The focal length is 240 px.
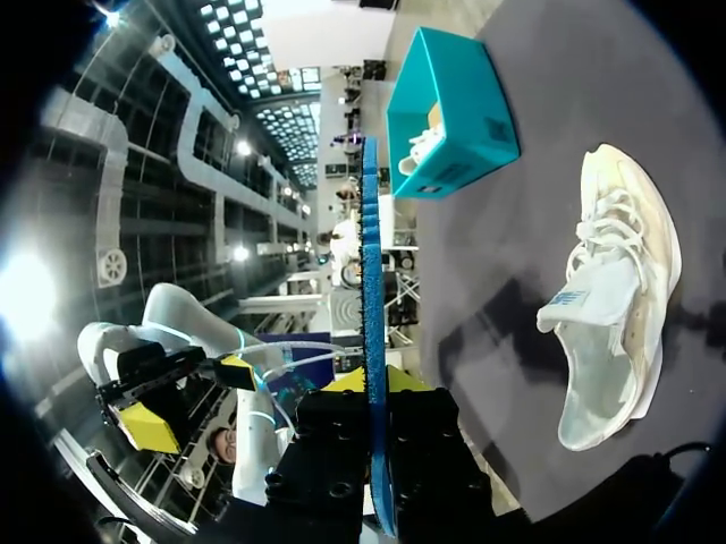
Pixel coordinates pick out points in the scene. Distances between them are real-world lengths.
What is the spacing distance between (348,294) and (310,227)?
4209mm

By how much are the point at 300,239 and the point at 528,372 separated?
23.965 ft

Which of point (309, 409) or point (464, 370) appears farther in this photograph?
point (464, 370)

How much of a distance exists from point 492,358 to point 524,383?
0.109m

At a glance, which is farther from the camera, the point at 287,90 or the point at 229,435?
the point at 287,90

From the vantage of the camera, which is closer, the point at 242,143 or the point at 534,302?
the point at 534,302

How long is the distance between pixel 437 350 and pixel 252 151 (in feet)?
26.217

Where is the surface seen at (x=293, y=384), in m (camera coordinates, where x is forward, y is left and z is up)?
(1.750, 0.706, -0.878)

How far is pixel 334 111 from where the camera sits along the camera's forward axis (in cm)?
544.9

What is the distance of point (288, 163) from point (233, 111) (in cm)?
265.3

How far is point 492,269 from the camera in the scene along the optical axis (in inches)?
17.07

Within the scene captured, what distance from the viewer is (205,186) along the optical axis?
4.496 m

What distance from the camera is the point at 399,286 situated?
290.0 cm

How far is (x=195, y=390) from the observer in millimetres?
4024

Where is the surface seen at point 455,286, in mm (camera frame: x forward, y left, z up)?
(605, -201, -20)

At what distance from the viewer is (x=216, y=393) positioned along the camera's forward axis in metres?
4.729

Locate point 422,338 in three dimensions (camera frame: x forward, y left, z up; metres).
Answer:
(0.908, -0.172, -0.234)

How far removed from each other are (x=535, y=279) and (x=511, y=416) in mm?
268

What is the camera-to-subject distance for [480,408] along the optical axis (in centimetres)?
46.8

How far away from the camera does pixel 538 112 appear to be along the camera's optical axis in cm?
23.2

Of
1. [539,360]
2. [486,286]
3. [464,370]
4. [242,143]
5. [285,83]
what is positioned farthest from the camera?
[242,143]

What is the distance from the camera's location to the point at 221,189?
513.5 centimetres

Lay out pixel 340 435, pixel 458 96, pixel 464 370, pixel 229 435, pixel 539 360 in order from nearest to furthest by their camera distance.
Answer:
pixel 340 435, pixel 458 96, pixel 539 360, pixel 464 370, pixel 229 435
